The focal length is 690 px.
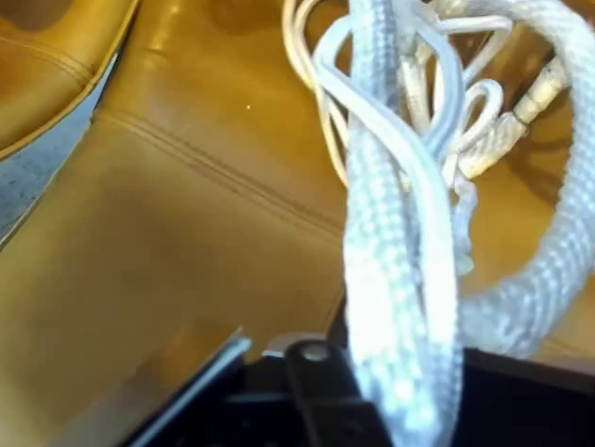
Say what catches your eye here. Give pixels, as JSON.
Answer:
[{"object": "ropes", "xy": [392, 197]}]

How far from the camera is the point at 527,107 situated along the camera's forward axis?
0.412 m

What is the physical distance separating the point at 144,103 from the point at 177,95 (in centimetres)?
2.3

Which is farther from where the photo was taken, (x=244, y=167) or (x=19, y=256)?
(x=244, y=167)

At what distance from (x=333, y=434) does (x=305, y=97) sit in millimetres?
369

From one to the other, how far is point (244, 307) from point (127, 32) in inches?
8.17

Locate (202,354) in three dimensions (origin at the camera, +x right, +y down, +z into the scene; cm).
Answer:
(-1.7, 2.4, 12.3)

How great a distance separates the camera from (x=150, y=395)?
0.109 meters

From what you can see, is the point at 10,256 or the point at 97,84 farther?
the point at 97,84

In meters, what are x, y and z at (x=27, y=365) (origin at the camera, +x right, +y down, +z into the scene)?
(-0.127, 0.067, 0.313)

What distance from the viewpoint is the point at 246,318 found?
0.395 metres

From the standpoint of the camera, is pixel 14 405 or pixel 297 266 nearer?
pixel 14 405

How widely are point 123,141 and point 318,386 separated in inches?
14.44

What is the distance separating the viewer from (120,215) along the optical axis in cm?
41.0

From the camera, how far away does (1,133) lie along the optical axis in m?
0.401

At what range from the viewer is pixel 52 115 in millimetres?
432

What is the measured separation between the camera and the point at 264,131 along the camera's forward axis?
1.513ft

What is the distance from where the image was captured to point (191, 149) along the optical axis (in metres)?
0.459
